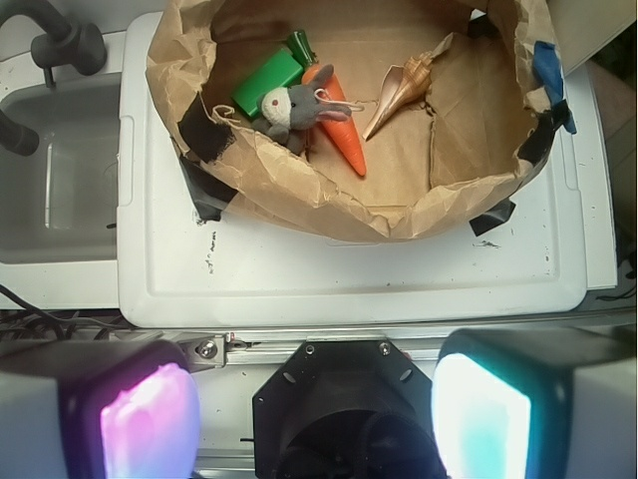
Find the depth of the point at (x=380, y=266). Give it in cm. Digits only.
28.2
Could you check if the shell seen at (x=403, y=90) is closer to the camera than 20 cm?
Nope.
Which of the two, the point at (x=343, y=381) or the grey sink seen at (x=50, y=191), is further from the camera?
grey sink seen at (x=50, y=191)
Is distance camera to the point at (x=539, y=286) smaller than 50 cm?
Yep.
